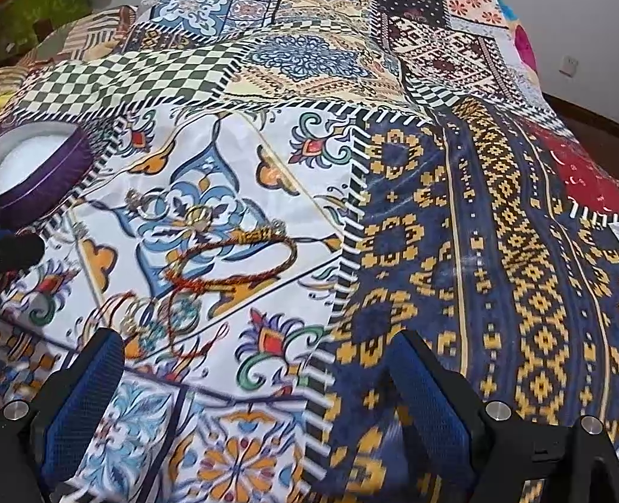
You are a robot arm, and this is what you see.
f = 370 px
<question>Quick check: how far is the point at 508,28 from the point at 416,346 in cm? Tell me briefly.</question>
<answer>The distance is about 73.9 centimeters.</answer>
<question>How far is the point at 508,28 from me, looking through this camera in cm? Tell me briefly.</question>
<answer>Close to 55.2 centimeters.</answer>
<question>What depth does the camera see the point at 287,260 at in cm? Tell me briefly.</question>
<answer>Approximately 21.2 centimeters.</answer>
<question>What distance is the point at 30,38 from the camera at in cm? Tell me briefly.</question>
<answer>Its depth is about 99.8 centimeters.</answer>
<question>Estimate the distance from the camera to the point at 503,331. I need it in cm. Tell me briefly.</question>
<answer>12.4 centimeters.</answer>
